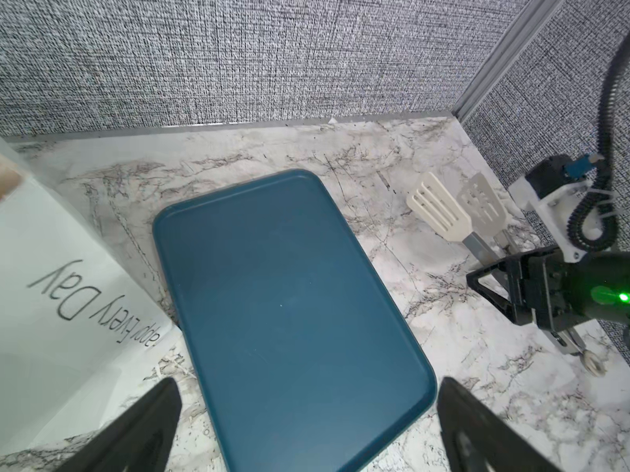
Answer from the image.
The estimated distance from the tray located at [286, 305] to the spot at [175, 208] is 0.206 m.
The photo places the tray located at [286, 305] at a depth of 0.352 m.
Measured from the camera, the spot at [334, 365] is 0.334 m away.
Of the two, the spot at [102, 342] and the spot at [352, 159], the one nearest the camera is the spot at [102, 342].
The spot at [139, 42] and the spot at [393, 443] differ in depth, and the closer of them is the spot at [393, 443].
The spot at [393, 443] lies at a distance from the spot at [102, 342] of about 0.325 m.
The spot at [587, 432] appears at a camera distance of 0.384 m.
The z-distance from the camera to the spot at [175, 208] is 0.372 m.
